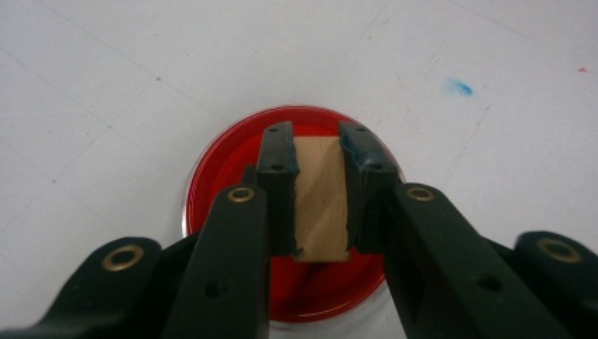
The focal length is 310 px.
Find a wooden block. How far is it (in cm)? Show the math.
Pixel: (320, 188)
Edges: (317, 138), (323, 262)
Apparent span = sqrt((323 - 317)^2 + (262 - 138)^2) = 124 px
True span: about 3.9 cm
Depth = focal length * true span / apparent span = 310 * 3.9 / 124 = 9.8 cm
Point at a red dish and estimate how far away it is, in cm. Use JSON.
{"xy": [316, 290], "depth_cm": 9.8}
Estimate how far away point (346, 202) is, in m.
0.095
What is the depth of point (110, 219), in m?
0.118
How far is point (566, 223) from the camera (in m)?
0.119
